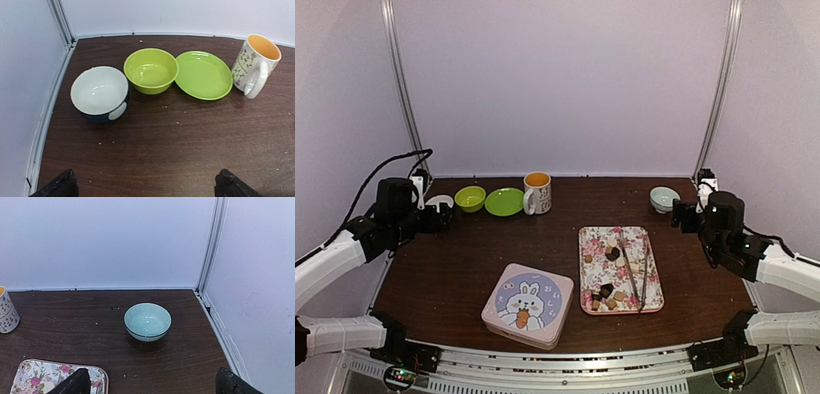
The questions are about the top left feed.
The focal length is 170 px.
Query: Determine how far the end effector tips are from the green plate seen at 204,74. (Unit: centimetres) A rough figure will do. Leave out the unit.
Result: 34
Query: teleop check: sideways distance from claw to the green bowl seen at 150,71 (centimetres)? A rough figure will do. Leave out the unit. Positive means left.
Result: -1
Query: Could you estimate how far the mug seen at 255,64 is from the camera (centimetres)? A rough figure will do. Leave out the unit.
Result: 29
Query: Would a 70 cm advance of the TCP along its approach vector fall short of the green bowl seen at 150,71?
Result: nope
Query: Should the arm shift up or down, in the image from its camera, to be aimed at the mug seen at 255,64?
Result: up
